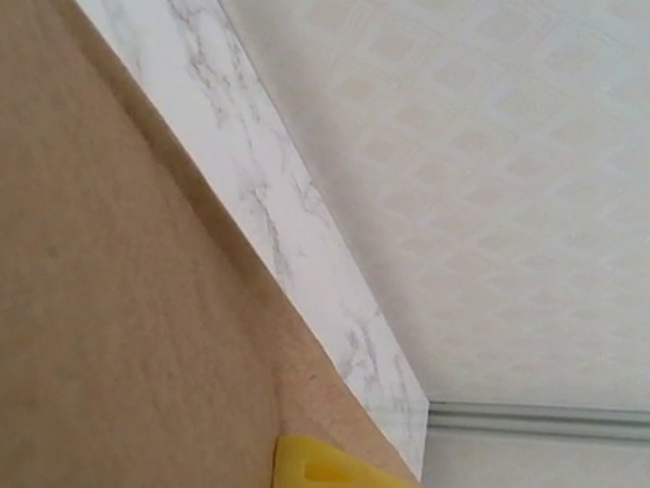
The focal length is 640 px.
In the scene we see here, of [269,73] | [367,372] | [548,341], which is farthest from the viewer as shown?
[548,341]

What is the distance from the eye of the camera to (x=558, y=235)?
1.835 ft

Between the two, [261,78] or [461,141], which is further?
[461,141]

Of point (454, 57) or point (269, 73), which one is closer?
point (454, 57)

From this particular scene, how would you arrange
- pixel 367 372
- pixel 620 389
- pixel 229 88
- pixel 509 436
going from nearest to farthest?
pixel 229 88 < pixel 367 372 < pixel 620 389 < pixel 509 436

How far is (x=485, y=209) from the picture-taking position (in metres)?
0.551

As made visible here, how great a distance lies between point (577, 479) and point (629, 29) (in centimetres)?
60.4

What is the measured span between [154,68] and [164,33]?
0.024 m

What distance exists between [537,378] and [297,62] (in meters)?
0.518

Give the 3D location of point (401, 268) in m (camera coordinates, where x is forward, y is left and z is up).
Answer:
(0.649, -0.075, -0.025)

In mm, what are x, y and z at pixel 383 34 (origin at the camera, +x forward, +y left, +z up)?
(429, -37, 137)

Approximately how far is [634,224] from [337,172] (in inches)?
9.42

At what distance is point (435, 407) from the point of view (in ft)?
2.950

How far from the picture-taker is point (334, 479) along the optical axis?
7.8 centimetres

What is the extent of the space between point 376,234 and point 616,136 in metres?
0.222

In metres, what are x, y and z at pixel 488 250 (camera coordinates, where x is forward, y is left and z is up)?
(0.597, -0.148, -0.007)

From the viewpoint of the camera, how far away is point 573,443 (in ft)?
2.742

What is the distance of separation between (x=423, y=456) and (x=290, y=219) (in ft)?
1.774

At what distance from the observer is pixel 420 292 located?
67.8 cm

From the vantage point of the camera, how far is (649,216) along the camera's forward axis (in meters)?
0.519

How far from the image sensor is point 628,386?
0.759 m

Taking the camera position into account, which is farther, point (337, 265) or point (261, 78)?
point (337, 265)

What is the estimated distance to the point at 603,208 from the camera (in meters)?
0.521
